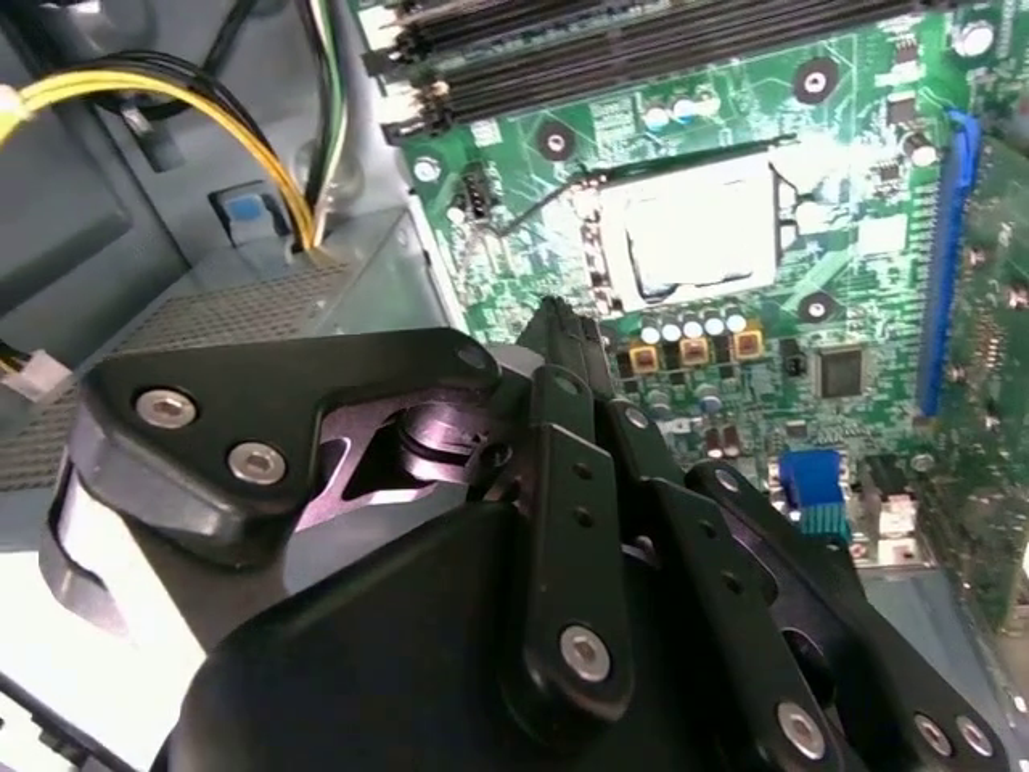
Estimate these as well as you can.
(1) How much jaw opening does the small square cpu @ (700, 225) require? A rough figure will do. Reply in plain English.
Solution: About 0.06 metres.
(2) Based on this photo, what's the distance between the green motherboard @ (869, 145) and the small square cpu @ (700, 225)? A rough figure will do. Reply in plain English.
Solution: About 0.05 metres.
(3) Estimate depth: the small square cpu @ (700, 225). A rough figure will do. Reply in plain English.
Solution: I'd say 0.20 metres.
